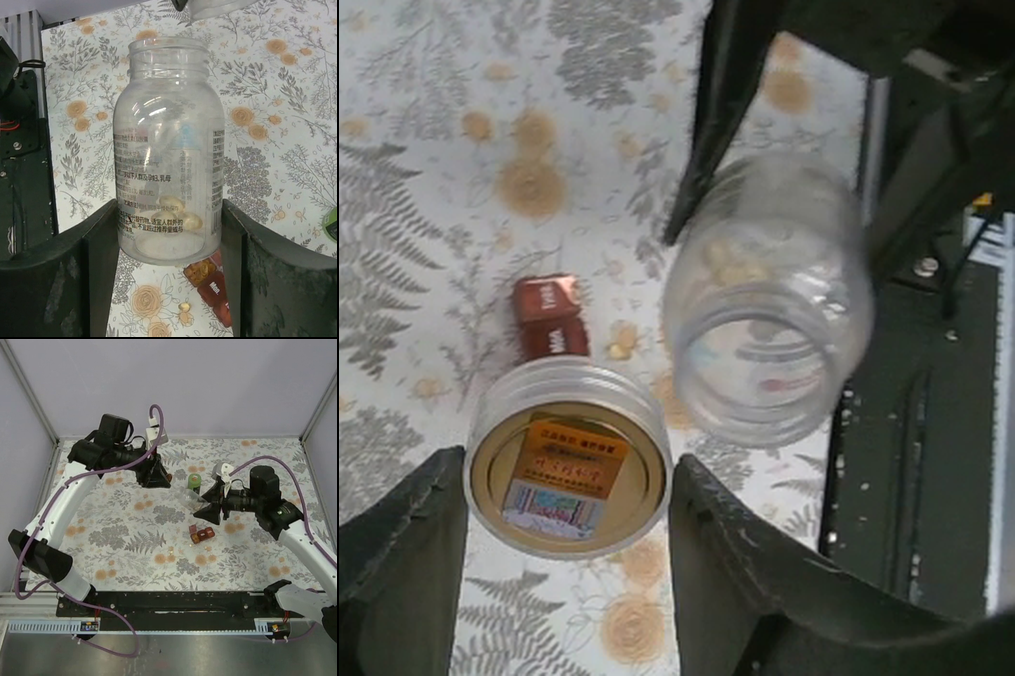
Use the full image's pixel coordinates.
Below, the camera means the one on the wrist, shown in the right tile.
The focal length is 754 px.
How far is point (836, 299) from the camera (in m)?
0.170
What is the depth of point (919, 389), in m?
0.531
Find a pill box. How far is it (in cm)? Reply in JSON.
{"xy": [549, 314], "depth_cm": 46.1}
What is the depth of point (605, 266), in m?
0.503
